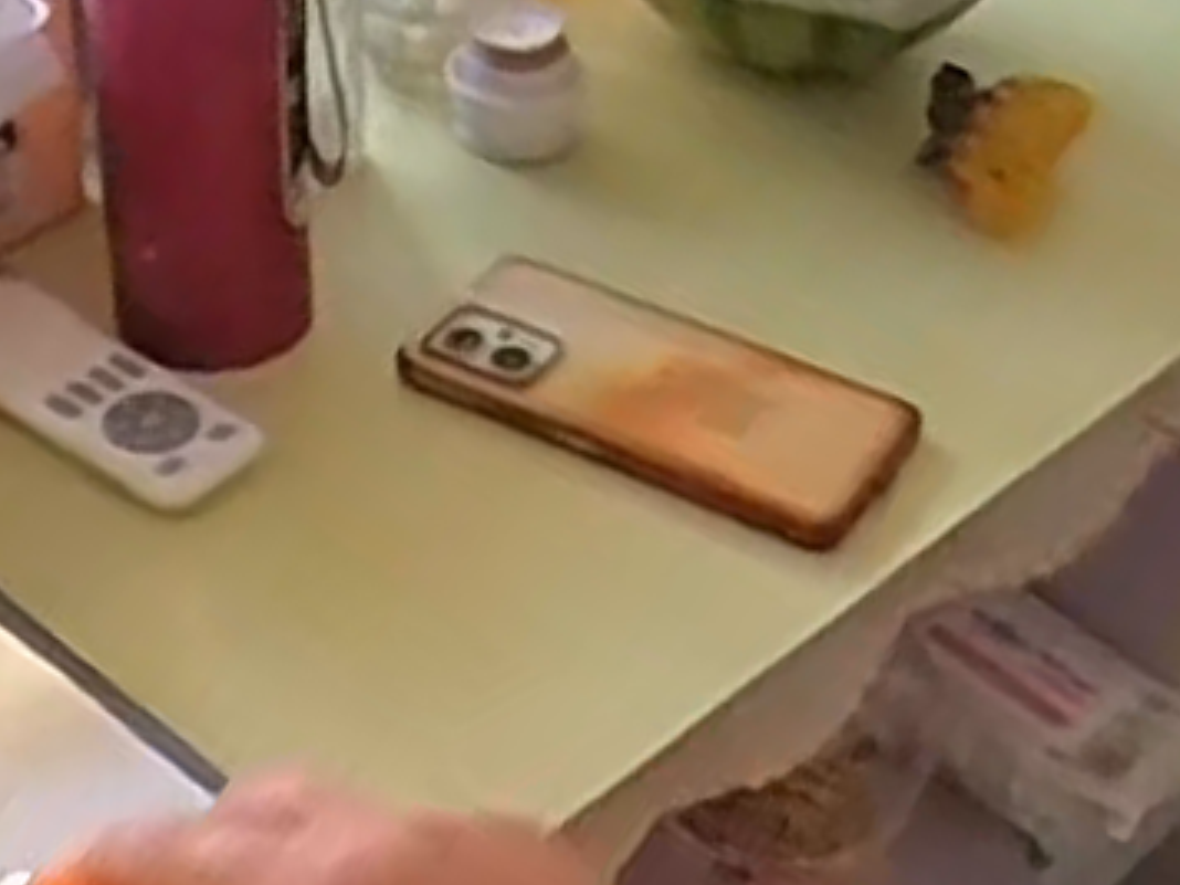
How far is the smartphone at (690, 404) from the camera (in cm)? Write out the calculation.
Edges: (439, 317), (890, 487)
True size across the line of sight ≈ 16.0 cm
Apparent size = √((890 - 439)² + (487 - 317)²) = 482 px
Focal length ≈ 2160 px
Depth = focal length × true size / apparent size = 2160 × 16.0 / 482 = 71.7 cm
